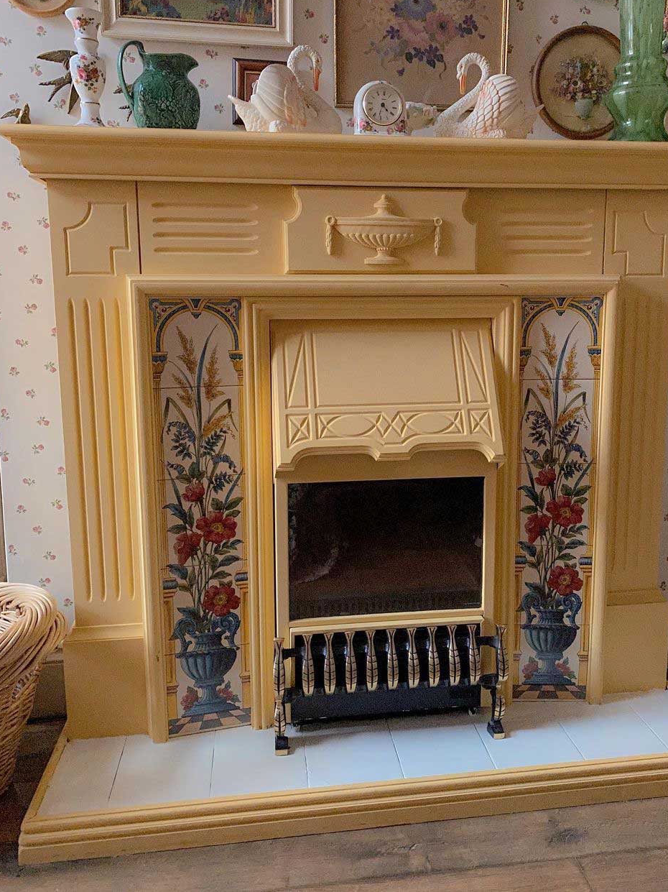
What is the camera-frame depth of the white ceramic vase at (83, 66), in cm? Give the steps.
Edge pixels: (82, 7), (92, 126)
Actual span parallel to the image plane: about 28.3 cm
Span in the image = sqrt((92 - 82)^2 + (126 - 7)^2) = 119 px
Focal length: about 770 px
Depth = focal length * actual span / span in the image = 770 * 28.3 / 119 = 183.1 cm
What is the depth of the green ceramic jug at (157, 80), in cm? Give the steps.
Edge pixels: (137, 40), (137, 127)
Actual span parallel to the image plane: about 20.5 cm
Span in the image = 127 - 40 = 87 px
Depth = focal length * actual span / span in the image = 770 * 20.5 / 87 = 181.4 cm
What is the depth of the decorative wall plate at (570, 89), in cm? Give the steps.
Edge pixels: (577, 25), (577, 140)
Actual span parallel to the image plane: about 33.8 cm
Span in the image = 140 - 25 = 115 px
Depth = focal length * actual span / span in the image = 770 * 33.8 / 115 = 226.3 cm
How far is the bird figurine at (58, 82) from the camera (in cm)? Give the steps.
Edge pixels: (64, 49), (67, 114)
Actual span parallel to the image plane: about 16.0 cm
Span in the image = sqrt((67 - 64)^2 + (114 - 49)^2) = 65 px
Depth = focal length * actual span / span in the image = 770 * 16.0 / 65 = 189.5 cm
